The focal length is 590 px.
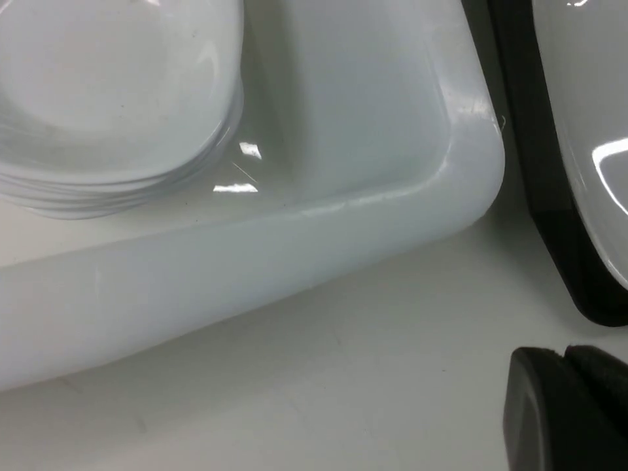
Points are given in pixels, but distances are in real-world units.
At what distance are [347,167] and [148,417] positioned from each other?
0.15m

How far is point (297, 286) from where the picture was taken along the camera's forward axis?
0.17 metres

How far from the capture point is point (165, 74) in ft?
0.86

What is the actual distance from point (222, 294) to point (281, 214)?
1.14 inches

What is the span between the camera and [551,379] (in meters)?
0.10

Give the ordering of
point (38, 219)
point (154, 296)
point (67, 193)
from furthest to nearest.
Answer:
point (38, 219) > point (67, 193) > point (154, 296)

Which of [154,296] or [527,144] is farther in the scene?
[527,144]

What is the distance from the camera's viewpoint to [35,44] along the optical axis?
255mm

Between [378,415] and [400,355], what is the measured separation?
3.4 centimetres

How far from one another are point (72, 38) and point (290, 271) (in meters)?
0.16

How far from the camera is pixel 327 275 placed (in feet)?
0.56

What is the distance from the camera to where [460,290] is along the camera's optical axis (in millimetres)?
336

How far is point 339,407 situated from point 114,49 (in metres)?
0.20

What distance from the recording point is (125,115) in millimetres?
257

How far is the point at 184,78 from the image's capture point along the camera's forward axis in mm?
259

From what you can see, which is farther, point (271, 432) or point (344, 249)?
point (271, 432)

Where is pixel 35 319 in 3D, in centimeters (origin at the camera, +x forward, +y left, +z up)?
(14.9, 6.9, -2.1)

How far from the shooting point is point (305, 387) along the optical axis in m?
0.31

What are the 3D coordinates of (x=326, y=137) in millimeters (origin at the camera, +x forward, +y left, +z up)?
(280, -6, 46)

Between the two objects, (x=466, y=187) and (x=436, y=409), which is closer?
(x=466, y=187)

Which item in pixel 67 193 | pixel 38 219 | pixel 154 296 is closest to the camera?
pixel 154 296

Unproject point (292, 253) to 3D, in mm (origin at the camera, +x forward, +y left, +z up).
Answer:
(169, 6, -5)

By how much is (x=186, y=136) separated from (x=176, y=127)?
1.1cm
